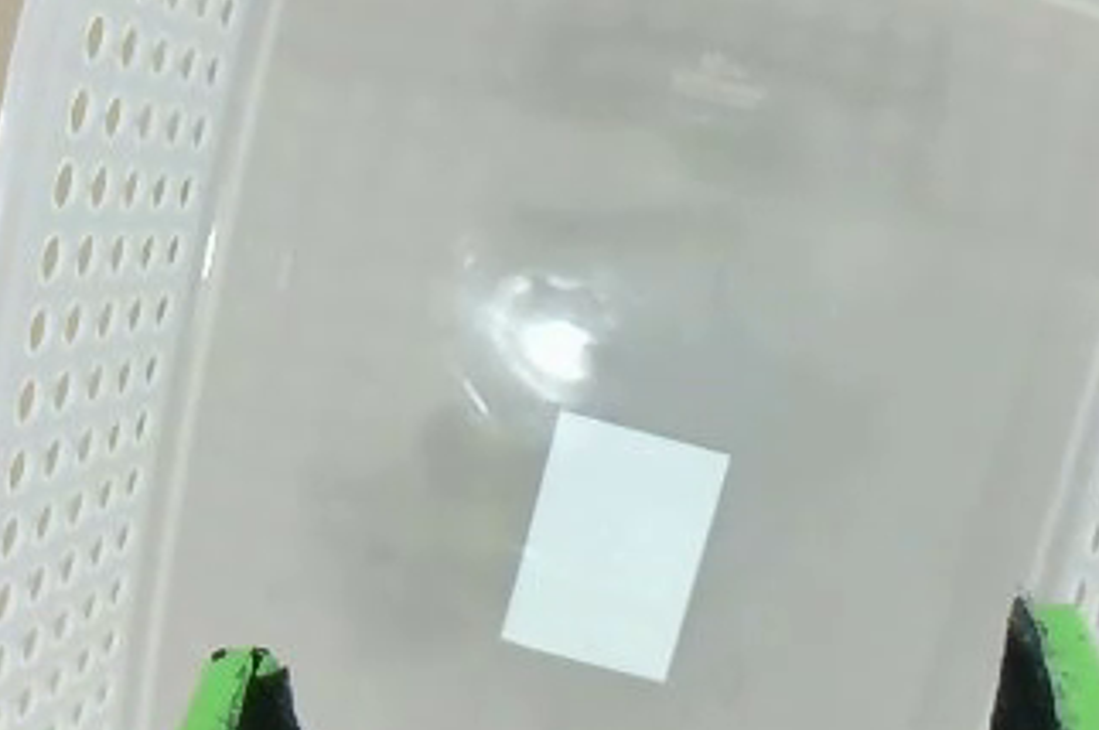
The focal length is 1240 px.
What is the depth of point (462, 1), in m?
0.239
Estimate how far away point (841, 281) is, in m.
0.247
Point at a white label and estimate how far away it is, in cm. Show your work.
Pixel: (619, 554)
Edges: (584, 662), (644, 434)
Apparent size = sqrt((644 - 584)**2 + (662 - 434)**2) = 236 px
Physical size ~ 5.1 cm
Depth = focal length * physical size / apparent size = 1240 * 5.1 / 236 = 26.8 cm
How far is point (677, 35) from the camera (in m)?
0.240
